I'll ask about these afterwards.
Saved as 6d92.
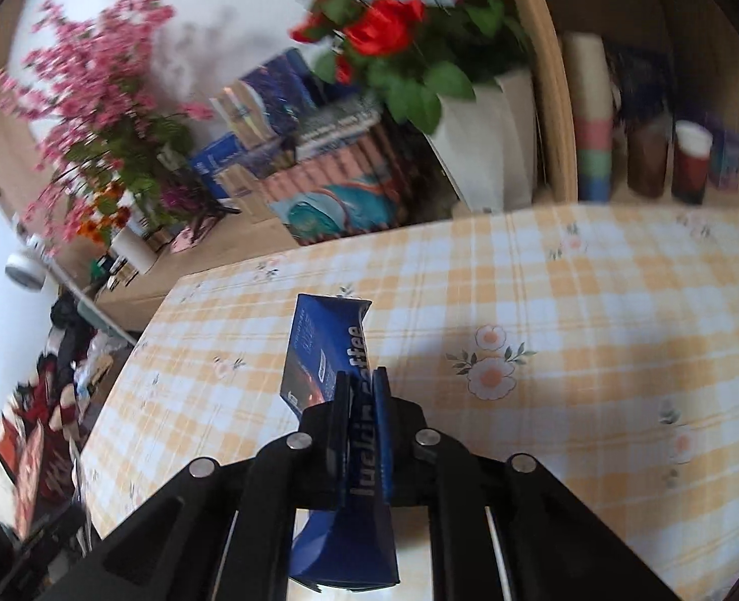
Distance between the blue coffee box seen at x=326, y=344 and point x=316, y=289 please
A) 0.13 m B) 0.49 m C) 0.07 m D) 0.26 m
D
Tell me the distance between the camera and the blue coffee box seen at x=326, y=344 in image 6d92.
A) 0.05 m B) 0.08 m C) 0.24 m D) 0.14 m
D
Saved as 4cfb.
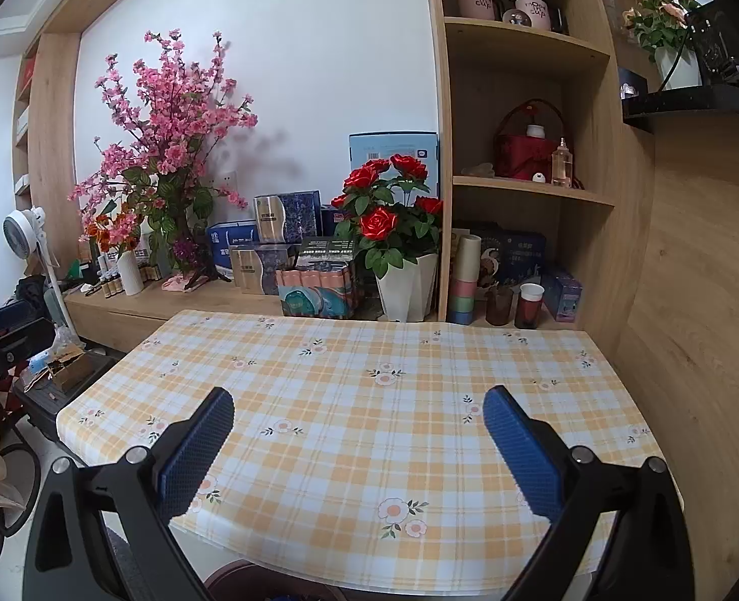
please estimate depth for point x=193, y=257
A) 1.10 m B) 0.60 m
A
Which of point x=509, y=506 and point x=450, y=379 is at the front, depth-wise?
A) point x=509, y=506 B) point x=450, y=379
A
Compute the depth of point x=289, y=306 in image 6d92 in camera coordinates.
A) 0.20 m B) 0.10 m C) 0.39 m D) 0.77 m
C
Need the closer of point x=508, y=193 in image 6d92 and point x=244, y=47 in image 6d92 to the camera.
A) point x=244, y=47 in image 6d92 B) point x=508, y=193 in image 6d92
B
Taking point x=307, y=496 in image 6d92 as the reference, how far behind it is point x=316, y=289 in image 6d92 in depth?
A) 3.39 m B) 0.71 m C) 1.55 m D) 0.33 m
D
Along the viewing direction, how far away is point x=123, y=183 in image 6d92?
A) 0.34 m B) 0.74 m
B
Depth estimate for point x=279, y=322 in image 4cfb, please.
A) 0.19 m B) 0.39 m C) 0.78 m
C
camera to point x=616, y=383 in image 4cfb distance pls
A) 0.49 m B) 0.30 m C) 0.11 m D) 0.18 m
A
